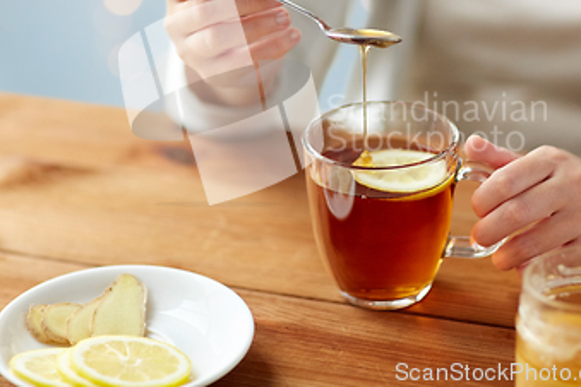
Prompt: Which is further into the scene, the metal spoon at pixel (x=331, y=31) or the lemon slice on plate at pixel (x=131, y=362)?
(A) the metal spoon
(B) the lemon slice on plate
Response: A

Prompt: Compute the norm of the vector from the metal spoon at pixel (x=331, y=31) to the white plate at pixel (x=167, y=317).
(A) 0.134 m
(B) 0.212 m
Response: B

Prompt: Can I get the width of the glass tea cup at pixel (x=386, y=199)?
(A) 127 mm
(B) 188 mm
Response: A

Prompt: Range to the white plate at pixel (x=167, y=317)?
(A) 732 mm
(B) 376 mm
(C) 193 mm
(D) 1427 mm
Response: A

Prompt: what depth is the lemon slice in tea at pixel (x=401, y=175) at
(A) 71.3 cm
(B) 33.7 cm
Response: A

